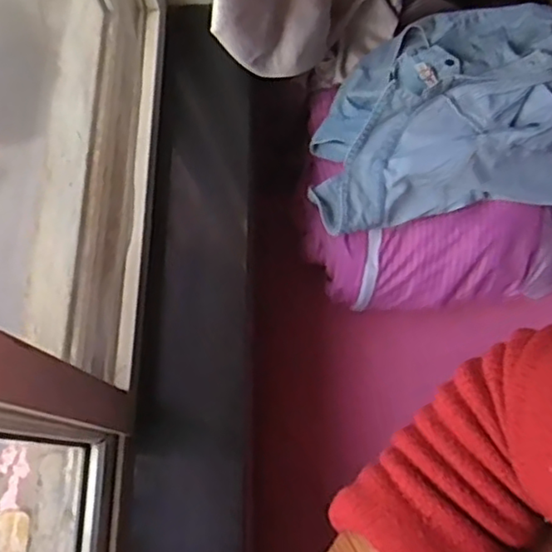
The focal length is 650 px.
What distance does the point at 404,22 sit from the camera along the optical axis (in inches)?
47.69

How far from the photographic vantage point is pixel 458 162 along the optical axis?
1.064 meters

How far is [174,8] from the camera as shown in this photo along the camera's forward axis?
43.37 inches

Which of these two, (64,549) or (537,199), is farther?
(537,199)

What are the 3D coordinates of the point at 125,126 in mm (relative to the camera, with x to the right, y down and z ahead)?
(-236, -237, 1004)

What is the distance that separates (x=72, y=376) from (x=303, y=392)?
0.653 metres

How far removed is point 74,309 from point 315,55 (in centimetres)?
58.4

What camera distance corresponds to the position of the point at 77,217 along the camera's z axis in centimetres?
91.6

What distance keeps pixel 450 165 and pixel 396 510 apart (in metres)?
0.817

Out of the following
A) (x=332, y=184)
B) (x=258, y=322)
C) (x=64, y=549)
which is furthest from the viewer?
(x=258, y=322)

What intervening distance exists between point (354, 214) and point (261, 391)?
15.29 inches

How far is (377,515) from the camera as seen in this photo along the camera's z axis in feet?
1.156

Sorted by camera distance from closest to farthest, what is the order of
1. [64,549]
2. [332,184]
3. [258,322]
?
[64,549] < [332,184] < [258,322]

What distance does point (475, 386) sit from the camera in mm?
363

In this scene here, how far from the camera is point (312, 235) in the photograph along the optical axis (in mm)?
1172

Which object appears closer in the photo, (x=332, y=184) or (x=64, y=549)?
(x=64, y=549)

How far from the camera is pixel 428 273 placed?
1143mm

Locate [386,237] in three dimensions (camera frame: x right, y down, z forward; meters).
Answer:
(0.192, -0.071, 1.124)

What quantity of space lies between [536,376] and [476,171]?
0.795m

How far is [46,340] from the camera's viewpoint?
0.834 meters

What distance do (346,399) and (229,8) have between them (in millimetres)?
722

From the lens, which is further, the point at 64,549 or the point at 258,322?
the point at 258,322

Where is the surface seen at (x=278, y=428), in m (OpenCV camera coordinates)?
(0.004, 0.275, 1.225)
